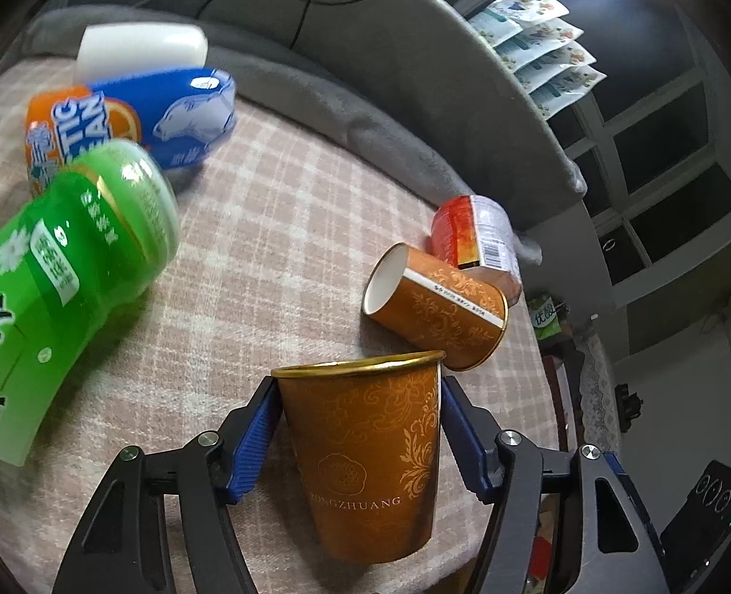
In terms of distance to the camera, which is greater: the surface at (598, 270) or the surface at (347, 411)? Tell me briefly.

The surface at (598, 270) lies farther out.

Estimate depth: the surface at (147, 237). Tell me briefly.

It's roughly 76 mm from the lens.

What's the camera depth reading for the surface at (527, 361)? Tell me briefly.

I'd say 359 mm.

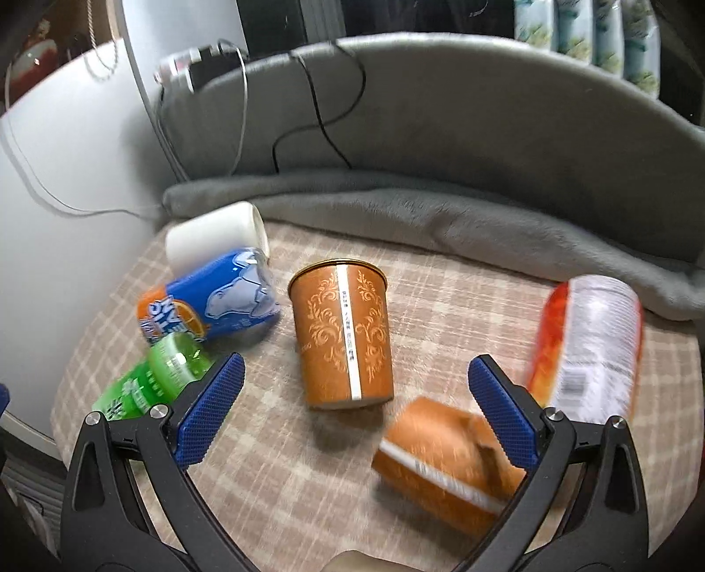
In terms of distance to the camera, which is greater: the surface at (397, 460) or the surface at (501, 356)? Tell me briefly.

The surface at (501, 356) lies farther out.

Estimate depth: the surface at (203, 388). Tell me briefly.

It's roughly 77 mm from the lens.

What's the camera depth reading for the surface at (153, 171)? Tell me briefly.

I'd say 387 mm.

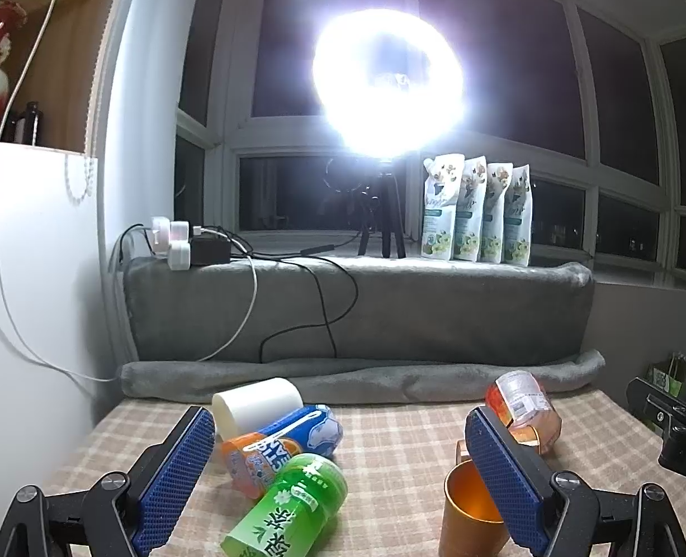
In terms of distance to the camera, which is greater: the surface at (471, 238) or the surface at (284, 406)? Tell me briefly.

The surface at (471, 238) lies farther out.

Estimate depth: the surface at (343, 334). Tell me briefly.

It's roughly 517 mm from the lens.

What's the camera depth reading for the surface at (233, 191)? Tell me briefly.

I'd say 1208 mm.

